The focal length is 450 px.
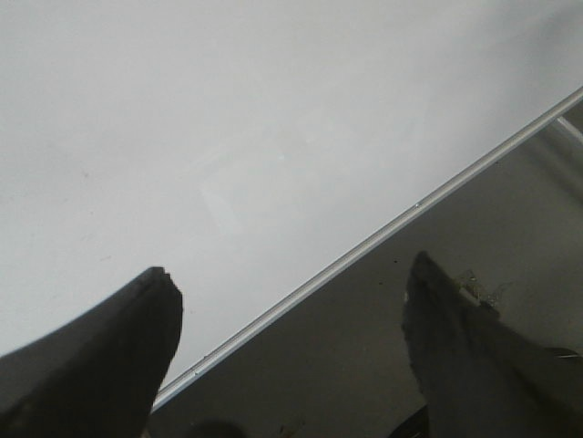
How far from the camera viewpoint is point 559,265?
1.117m

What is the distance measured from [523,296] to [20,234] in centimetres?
111.1

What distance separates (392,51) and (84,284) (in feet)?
0.996

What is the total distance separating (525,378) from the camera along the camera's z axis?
69 millimetres

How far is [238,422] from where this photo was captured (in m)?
1.065

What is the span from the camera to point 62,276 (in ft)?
1.082

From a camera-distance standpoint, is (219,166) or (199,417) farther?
(199,417)

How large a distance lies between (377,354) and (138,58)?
0.975 metres

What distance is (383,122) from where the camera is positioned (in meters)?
0.401

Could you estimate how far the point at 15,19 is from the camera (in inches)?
9.73

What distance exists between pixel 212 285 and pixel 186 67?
0.630ft

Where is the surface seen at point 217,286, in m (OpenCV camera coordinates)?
(-0.067, 0.078, 0.401)

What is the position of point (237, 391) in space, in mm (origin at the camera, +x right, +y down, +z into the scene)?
(-134, 467, 1093)

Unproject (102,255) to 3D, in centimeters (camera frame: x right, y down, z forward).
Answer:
(-14.2, 4.3, 33.7)

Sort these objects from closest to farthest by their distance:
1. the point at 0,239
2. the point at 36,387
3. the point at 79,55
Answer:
the point at 36,387 → the point at 79,55 → the point at 0,239

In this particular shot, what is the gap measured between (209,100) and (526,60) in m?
0.322

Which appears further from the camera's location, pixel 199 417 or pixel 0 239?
pixel 199 417

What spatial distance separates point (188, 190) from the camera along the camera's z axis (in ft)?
1.128

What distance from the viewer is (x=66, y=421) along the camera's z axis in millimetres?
69

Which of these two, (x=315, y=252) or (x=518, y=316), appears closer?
(x=315, y=252)

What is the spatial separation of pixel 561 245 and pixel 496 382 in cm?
124.5

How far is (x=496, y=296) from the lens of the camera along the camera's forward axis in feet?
3.625

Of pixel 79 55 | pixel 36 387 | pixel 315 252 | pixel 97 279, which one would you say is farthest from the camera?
pixel 315 252
